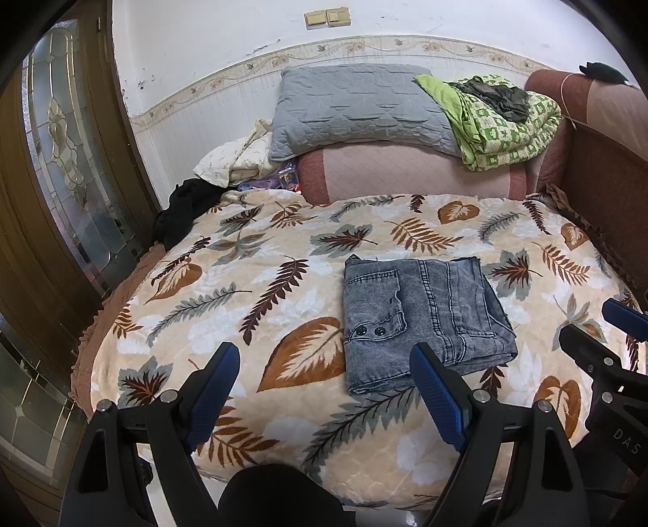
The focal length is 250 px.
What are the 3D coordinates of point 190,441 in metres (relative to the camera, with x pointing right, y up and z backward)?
(-0.044, -0.053, -0.060)

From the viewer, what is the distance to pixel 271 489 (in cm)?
18.7

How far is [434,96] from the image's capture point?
54.6 cm

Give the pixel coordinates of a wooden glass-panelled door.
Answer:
(68, 161)

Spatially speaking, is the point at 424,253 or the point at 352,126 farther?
the point at 352,126

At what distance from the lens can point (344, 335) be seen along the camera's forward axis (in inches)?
13.09

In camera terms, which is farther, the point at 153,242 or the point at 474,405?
the point at 153,242

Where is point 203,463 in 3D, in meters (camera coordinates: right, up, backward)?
(-0.161, -0.247, -0.236)

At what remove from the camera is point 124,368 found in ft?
1.136

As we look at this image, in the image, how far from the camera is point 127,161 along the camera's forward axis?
2.783 ft

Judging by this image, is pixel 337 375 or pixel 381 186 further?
pixel 381 186

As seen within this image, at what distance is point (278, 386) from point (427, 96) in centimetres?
83.9

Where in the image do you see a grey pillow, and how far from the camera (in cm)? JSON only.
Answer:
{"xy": [357, 109], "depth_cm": 60.3}

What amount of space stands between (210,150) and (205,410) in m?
1.211

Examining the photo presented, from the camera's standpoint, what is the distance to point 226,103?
2.695 feet

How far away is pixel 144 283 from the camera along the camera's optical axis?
54.2 centimetres

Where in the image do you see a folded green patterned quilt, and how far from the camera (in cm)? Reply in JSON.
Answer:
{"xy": [502, 121], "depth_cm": 45.3}

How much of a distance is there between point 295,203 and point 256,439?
0.654m

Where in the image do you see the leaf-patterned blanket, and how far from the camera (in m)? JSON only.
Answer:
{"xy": [251, 283], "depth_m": 0.481}

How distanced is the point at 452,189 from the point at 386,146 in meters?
0.241

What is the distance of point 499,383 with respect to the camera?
0.811 ft
